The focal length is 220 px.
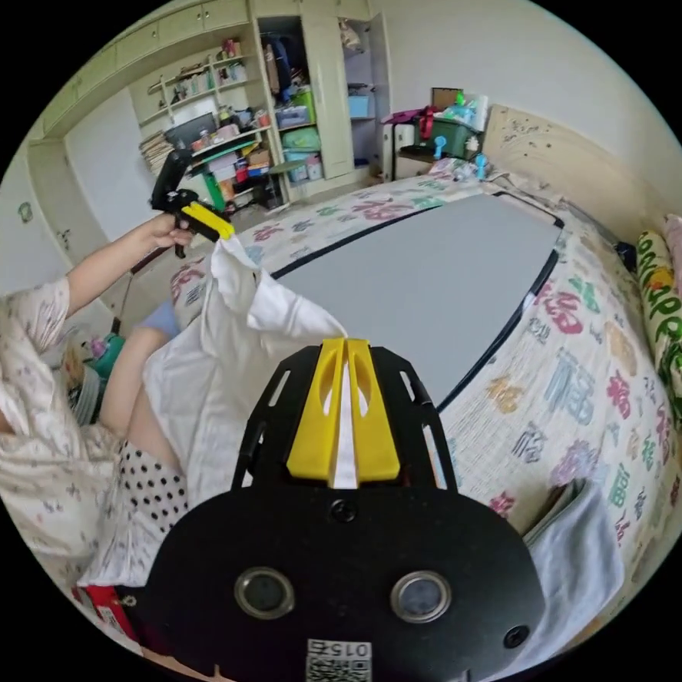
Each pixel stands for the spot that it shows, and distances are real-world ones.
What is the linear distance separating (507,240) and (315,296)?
2.744 feet

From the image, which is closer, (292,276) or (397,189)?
(292,276)

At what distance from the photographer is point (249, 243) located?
909 millimetres

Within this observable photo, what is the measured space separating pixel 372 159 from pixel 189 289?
365.8 cm

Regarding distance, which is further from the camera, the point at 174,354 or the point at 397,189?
the point at 397,189

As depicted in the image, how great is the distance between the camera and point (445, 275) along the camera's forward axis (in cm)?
59.1

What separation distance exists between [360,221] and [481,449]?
3.092ft

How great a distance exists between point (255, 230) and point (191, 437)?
979 millimetres

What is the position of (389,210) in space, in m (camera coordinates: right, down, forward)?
(0.233, -0.637, 0.944)

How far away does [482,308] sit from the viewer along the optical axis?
506 millimetres

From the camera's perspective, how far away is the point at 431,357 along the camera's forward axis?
0.438 m

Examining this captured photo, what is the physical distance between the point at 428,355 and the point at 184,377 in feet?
2.024

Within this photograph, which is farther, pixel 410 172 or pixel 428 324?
pixel 410 172

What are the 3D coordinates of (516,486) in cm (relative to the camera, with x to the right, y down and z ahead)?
(33.9, 27.8, 27.6)

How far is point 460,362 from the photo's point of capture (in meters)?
0.429

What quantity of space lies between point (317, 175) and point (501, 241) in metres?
3.004

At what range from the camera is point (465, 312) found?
1.652 feet

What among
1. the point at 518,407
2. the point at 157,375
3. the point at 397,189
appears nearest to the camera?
the point at 518,407

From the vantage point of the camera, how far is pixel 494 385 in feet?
1.325

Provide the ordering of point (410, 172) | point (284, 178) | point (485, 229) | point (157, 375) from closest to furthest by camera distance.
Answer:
point (157, 375) → point (485, 229) → point (410, 172) → point (284, 178)

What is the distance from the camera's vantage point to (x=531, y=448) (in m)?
0.309

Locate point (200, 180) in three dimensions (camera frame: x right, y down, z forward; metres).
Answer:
(-1.730, -1.975, 1.920)

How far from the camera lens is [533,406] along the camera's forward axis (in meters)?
0.357
